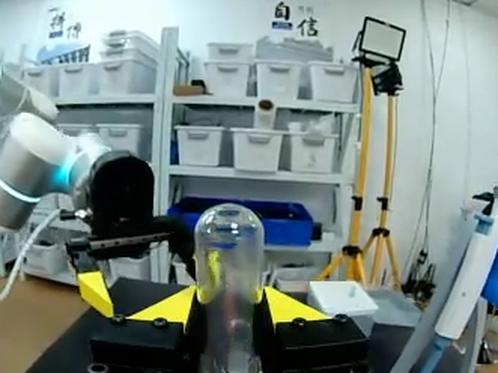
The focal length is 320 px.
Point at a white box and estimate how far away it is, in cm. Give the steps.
Pixel: (200, 143)
Edge pixels: (177, 145), (219, 146)
Size in pixels = sqrt((219 - 177)^2 + (146 - 145)^2) = 42 px
True size ≈ 25.1 cm
Distance = focal length * true size / size in pixels = 320 * 25.1 / 42 = 191.2 cm
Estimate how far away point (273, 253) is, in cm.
210.8
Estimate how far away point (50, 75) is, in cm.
188.4
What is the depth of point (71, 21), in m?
2.376
